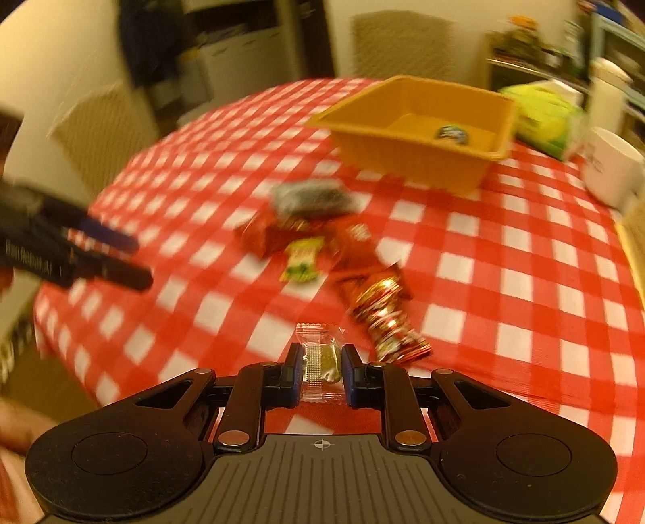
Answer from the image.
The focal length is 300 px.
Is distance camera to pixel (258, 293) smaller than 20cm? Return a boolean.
false
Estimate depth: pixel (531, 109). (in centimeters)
31.8cm
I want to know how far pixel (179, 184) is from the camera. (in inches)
15.4in
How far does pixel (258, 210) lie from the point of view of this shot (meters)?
0.314m
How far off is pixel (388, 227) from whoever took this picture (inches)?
10.6in
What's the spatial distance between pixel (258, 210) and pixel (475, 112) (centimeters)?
37.4cm
